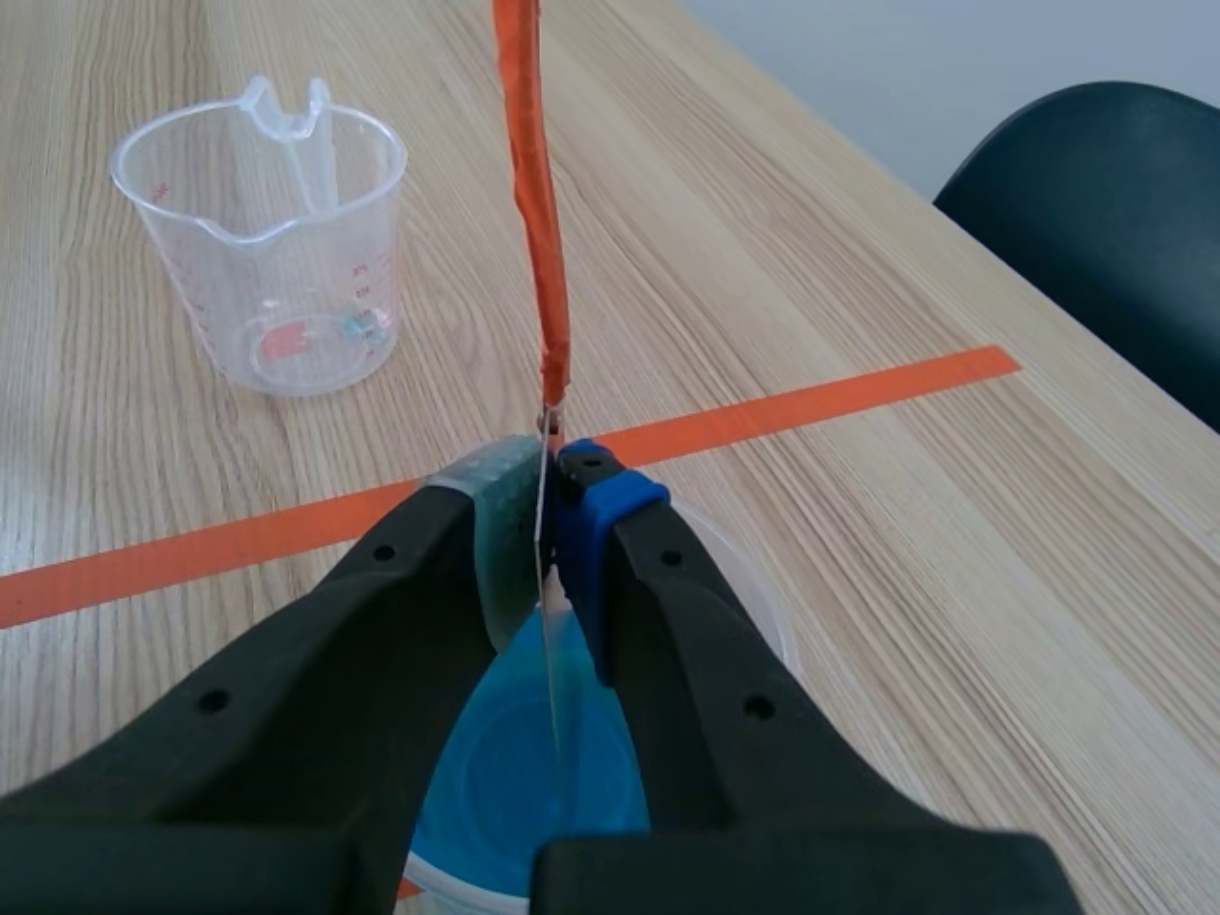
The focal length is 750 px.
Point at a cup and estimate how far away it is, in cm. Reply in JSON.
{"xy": [273, 239], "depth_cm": 22.8}
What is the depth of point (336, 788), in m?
0.073
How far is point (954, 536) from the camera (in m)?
0.289
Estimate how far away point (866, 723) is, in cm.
23.4
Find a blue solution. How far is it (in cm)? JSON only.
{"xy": [502, 772], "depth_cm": 20.6}
